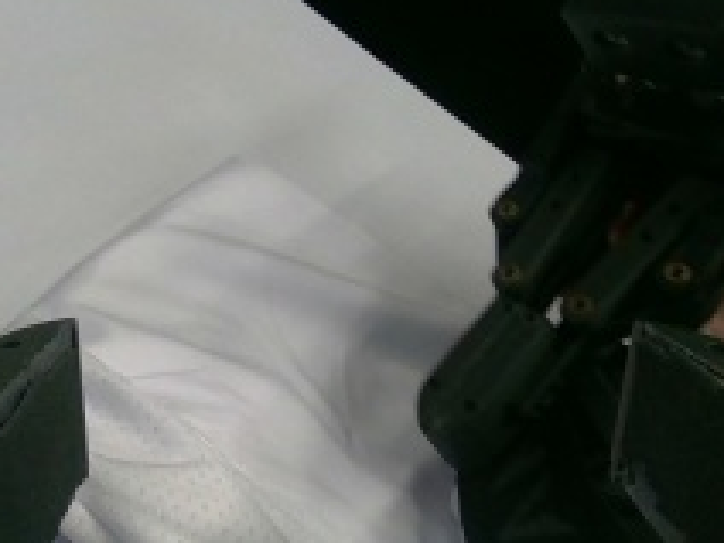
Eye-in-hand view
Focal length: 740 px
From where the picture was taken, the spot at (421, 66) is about 51.9 cm away.
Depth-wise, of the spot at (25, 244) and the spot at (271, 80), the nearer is the spot at (25, 244).
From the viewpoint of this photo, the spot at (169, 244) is 23.5 cm away.
